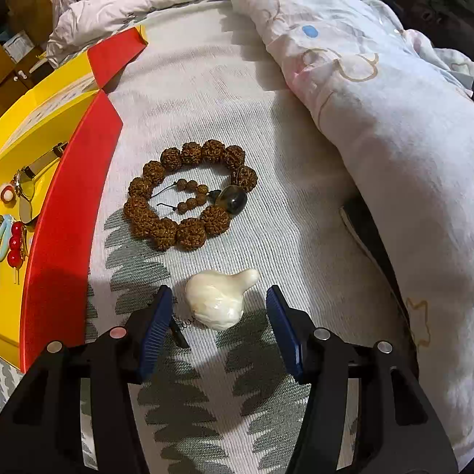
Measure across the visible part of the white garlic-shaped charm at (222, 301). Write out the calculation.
Actual size ≈ 2.8 cm
Opposite edges: (222, 273), (223, 329)
Size in the image = sqrt((223 - 222)^2 + (329 - 273)^2) = 56 px
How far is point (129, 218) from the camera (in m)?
0.153
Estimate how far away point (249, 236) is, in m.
0.148
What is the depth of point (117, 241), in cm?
15.6
